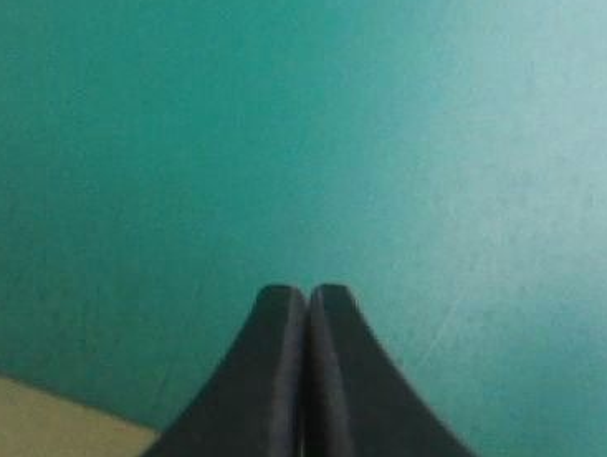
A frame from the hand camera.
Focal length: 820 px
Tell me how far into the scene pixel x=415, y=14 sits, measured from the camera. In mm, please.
Roughly 302mm.
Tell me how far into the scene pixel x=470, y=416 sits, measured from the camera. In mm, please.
Roughly 279mm.
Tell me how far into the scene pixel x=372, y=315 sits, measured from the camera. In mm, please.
Roughly 294mm.
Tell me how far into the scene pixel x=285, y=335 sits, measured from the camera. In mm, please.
Roughly 102mm.
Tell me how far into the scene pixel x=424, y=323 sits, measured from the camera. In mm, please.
Roughly 287mm.
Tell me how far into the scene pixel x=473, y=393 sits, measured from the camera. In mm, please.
Roughly 279mm.
